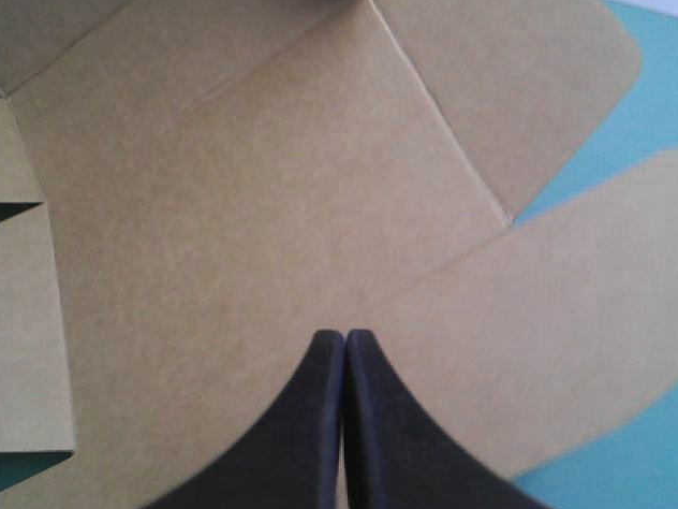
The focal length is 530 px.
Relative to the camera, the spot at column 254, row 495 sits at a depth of 2.5 in.
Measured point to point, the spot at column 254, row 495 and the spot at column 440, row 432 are 1.2 in apart.
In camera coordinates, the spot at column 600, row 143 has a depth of 18.1 in.
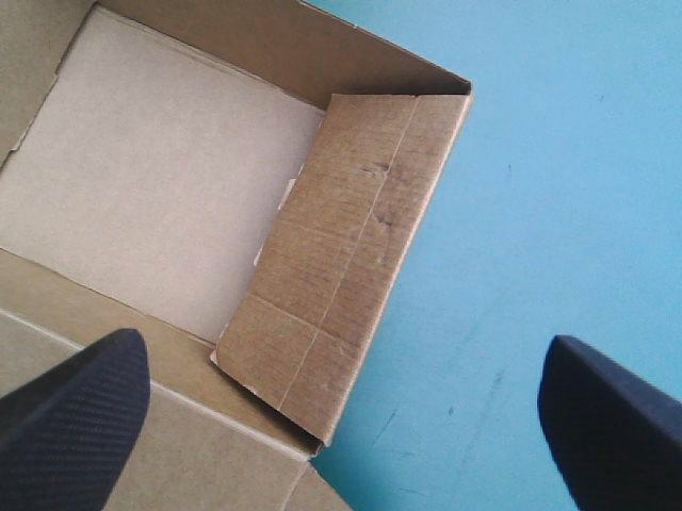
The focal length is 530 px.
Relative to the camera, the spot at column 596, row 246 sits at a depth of 14.6 in.
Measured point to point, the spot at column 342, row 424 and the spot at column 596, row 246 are 8.4 in apart.
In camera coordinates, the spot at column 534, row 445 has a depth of 13.5 in.
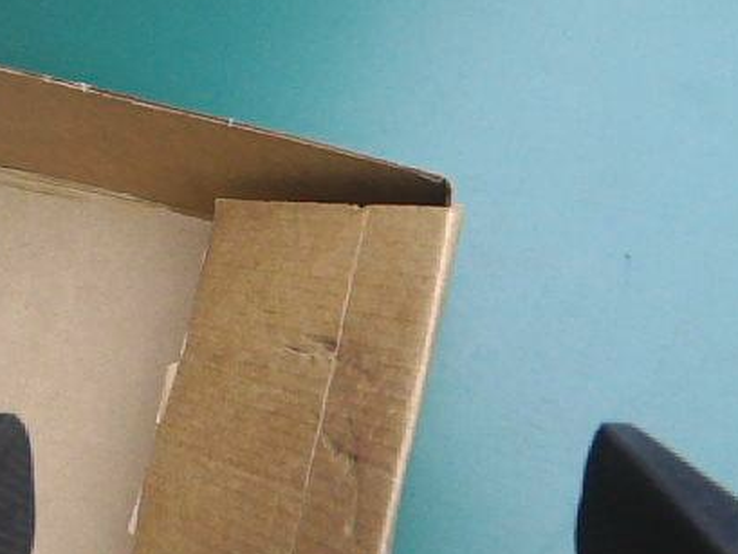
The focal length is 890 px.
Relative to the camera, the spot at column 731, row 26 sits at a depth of 14.9 in.
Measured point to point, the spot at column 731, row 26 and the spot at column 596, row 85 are 2.4 in apart.
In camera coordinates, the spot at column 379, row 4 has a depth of 15.0 in.
